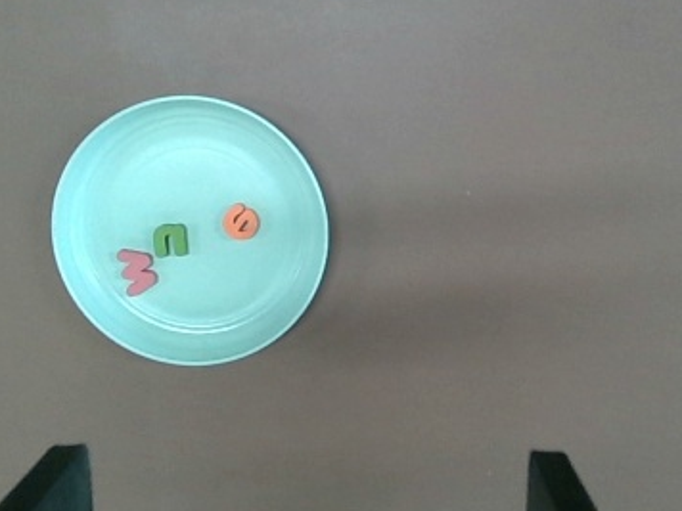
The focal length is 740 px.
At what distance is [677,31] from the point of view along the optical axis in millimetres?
517

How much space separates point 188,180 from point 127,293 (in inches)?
3.85

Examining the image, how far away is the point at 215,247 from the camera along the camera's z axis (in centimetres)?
55.9

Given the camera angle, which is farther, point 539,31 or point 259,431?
point 259,431

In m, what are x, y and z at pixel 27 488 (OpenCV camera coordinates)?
(-0.055, 0.041, 0.135)

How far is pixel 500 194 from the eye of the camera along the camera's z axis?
54.8cm

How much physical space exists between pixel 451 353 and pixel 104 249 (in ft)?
0.897

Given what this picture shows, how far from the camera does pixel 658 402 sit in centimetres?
58.1

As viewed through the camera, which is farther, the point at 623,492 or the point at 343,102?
the point at 623,492

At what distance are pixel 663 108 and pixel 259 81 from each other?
297mm

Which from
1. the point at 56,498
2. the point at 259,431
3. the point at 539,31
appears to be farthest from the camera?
the point at 259,431

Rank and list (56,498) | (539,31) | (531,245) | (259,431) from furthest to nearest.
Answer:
(259,431), (531,245), (539,31), (56,498)

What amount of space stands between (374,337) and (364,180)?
4.79 inches

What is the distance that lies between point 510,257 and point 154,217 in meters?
0.268

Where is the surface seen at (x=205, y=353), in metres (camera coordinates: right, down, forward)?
(-0.100, 0.072, 0.563)

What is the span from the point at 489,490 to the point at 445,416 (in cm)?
7.3

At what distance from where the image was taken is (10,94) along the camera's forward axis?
54.2cm

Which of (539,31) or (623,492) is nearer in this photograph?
(539,31)

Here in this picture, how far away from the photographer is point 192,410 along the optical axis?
594mm

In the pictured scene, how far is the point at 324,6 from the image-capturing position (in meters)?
0.521

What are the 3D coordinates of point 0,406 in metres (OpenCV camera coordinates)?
(-0.267, 0.118, 0.599)

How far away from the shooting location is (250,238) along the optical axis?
0.556 metres

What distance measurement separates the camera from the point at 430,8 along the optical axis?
0.519m
